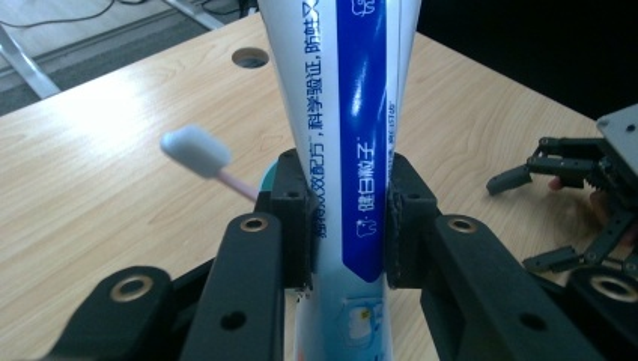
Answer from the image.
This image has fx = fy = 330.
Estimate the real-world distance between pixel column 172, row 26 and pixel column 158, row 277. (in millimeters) Around 1734 millimetres.
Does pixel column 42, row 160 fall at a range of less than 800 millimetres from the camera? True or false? true
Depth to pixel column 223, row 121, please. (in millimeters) The depth is 361 millimetres.
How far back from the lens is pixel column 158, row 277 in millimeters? Maybe 63 millimetres.
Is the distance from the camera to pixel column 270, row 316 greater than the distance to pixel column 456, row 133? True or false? false
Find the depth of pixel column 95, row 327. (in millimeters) 51 millimetres, roughly.
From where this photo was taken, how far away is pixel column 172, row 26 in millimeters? Looks like 1496 millimetres.
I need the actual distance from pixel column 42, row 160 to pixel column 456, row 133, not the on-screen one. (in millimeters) Roughly 435 millimetres.
